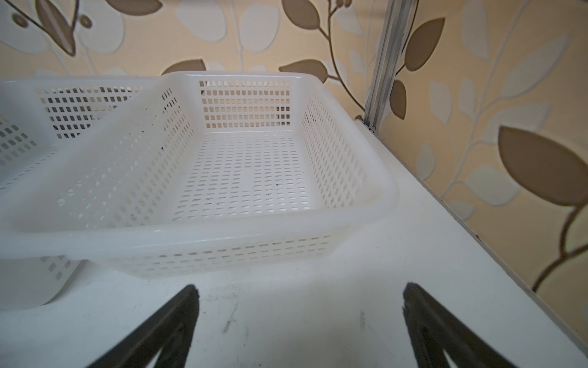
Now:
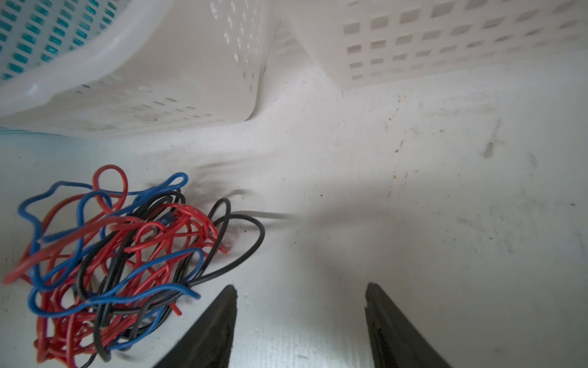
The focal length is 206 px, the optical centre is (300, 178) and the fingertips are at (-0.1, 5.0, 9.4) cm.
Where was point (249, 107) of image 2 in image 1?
[50, 293]
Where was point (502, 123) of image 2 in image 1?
[238, 306]
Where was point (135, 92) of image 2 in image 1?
out of view
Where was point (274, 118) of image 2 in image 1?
[77, 302]
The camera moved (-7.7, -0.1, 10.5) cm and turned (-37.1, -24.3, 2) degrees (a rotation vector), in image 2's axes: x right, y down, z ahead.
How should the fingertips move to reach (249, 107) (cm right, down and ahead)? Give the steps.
In image 1: (50, 293)
Lens distortion: small, but non-square pixels can throw off triangulation
Depth by eye ≈ 15.6 cm
Right of the camera ≈ -3.9 cm
Down from the camera ≈ -5.1 cm
Offset = (right, down, depth) − fingertips = (-3.9, -5.1, 15.6) − (-0.1, 5.0, 9.4) = (-3.8, -10.1, 6.2) cm
Between the fingers? no
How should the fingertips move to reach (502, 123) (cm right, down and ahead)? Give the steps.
In image 1: (238, 306)
Lens distortion: small
Without the rotation = (238, 306) rotated by (37.1, 24.3, -2) degrees = (334, 157)
Shift in x = 334 − 502 = -168 px
Pixels from centre = 334 − 300 = 34 px
Depth = (focal length × move right − pixels from centre × move ahead) ÷ shift = (206 × (-7.7) − 34 × 10.5) ÷ (-168) = (-1586.2 − 357) ÷ (-168) = -1943.2 ÷ (-168) = 11.6 cm
Right of the camera ≈ 11.4 cm
Down from the camera ≈ -2.9 cm
Offset = (right, down, depth) − fingertips = (11.4, -2.9, 11.6) − (-0.1, 5.0, 9.4) = (11.5, -7.9, 2.2) cm
Between the fingers? no
